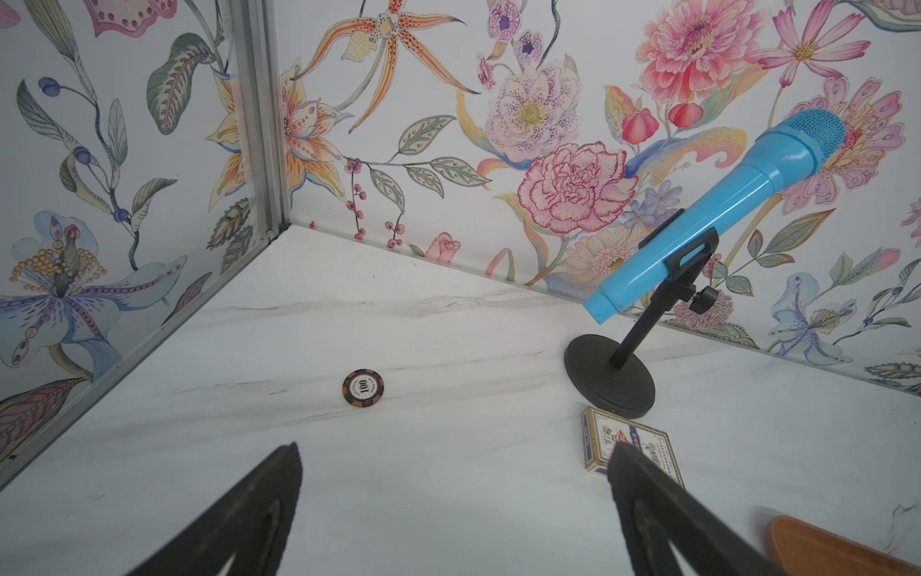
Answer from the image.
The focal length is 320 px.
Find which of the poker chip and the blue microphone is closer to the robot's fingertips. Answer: poker chip
